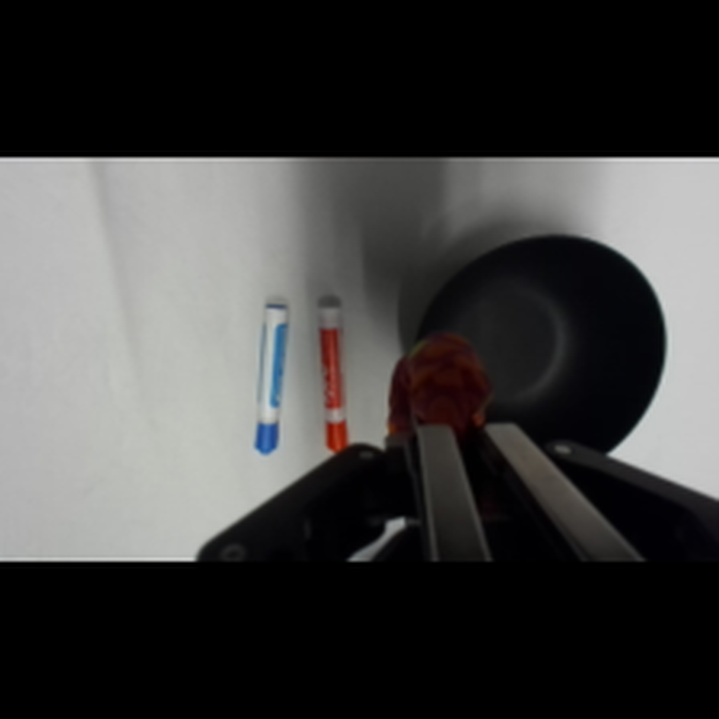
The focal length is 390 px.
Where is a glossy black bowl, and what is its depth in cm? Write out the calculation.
Location: (569, 338)
Endpoints: (493, 405), (631, 267)
Size in the image = sqrt((631 - 493)^2 + (405 - 267)^2) = 195 px
Actual size ≈ 14.0 cm
Depth = focal length * actual size / size in the image = 390 * 14.0 / 195 = 28.0 cm
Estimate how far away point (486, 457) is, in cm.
11.3
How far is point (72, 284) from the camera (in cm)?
29.0
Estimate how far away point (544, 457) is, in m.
0.10
